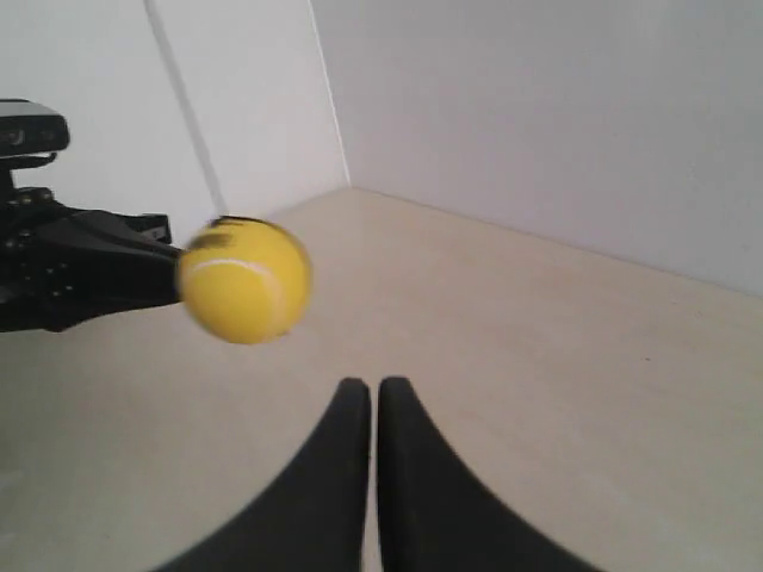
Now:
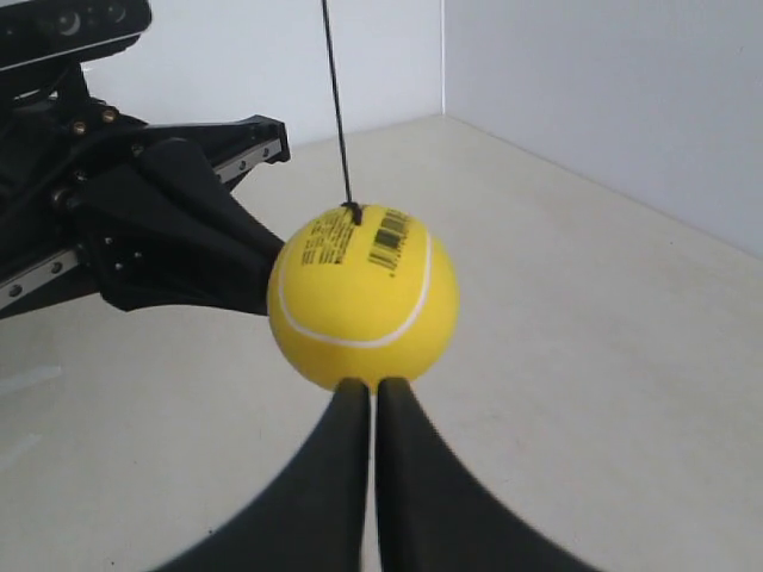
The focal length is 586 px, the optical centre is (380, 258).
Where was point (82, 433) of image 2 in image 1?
[55, 521]
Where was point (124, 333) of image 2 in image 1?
[81, 428]
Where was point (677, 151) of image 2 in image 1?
[549, 191]
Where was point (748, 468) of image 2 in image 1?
[633, 430]
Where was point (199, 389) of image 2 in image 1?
[161, 462]
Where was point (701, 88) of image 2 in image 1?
[554, 138]
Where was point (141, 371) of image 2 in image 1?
[103, 458]
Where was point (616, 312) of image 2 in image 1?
[520, 330]
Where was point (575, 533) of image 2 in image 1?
hidden
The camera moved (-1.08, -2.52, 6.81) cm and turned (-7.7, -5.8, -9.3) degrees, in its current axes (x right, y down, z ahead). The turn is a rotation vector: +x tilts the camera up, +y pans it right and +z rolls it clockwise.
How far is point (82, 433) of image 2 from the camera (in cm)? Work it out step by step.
Same point in image 1: (55, 521)
Lens distortion: small
Without the rotation = (55, 521) rotated by (7.7, 5.8, 9.3) degrees = (112, 376)
Disparity in y = 376 - 433 = -57 px
Pixels from centre = 376 - 258 = 118 px
Depth = (focal length * move down - pixels from centre * move ahead) / disparity = (586 * (-2.52) - 118 * 6.81) / (-57) = (-1476.72 - 803.58) / (-57) = -2280.3 / (-57) = 40.0 cm
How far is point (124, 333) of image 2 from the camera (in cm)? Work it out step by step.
Same point in image 1: (81, 428)
Lens distortion: small
Without the rotation = (81, 428) rotated by (7.7, 5.8, 9.3) degrees = (143, 298)
Disparity in y = 298 - 333 = -35 px
Pixels from centre = 298 - 258 = 40 px
Depth = (focal length * move down - pixels from centre * move ahead) / disparity = (586 * (-2.52) - 40 * 6.81) / (-35) = (-1476.72 - 272.4) / (-35) = -1749.12 / (-35) = 50.0 cm
